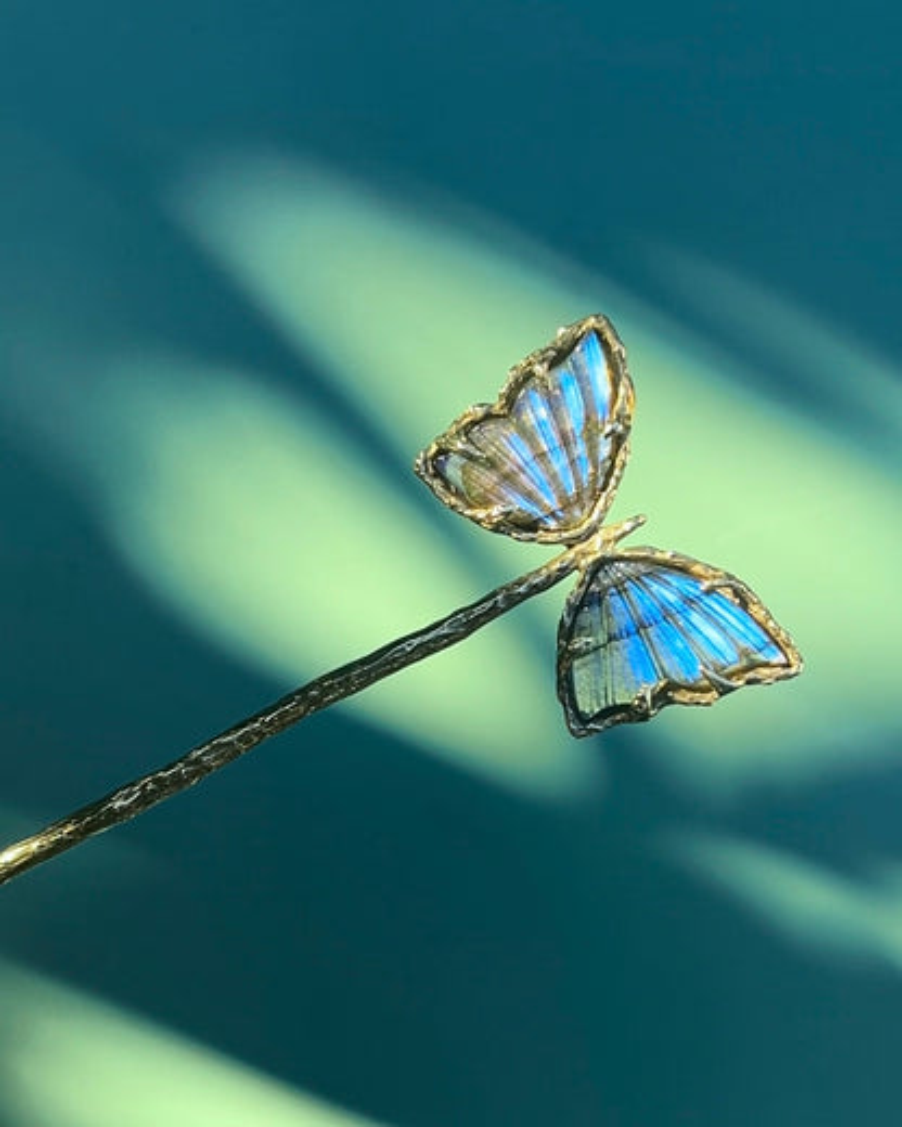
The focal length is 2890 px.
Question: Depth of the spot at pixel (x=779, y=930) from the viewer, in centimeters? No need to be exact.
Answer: Approximately 34 centimetres.

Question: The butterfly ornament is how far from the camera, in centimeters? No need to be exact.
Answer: Approximately 26 centimetres.

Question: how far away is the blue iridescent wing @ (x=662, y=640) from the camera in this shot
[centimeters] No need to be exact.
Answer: Approximately 26 centimetres.

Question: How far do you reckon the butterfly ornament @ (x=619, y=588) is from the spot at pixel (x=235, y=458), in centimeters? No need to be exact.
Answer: Approximately 8 centimetres.

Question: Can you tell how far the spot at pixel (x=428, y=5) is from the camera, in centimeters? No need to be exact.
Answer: Approximately 32 centimetres.

